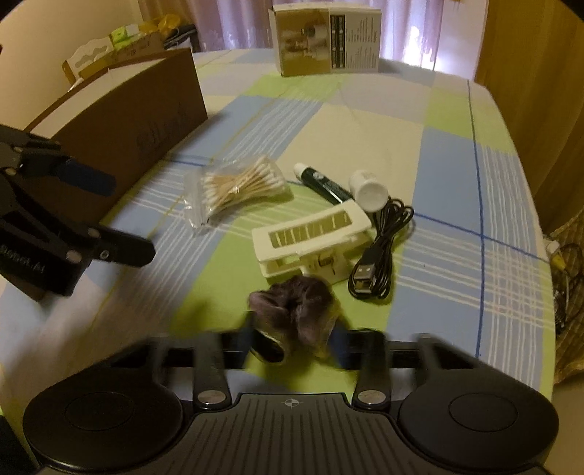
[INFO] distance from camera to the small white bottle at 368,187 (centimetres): 20.1
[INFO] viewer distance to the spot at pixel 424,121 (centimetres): 31.0
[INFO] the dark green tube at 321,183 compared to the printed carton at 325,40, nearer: dark green tube
